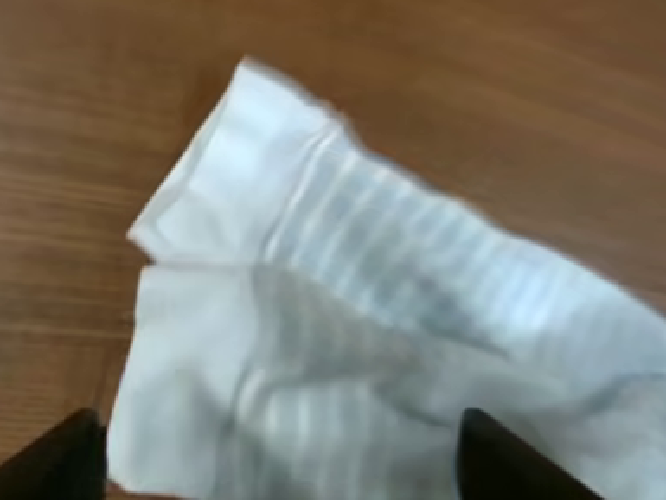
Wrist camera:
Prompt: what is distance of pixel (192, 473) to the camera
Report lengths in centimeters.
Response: 17.0 cm

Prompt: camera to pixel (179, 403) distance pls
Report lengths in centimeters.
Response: 16.9 cm

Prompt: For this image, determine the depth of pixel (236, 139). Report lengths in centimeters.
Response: 17.8 cm

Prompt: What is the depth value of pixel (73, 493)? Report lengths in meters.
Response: 0.079 m

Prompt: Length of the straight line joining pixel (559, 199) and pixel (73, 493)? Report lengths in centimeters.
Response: 20.4 cm

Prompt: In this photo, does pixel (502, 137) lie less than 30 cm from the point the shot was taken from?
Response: yes

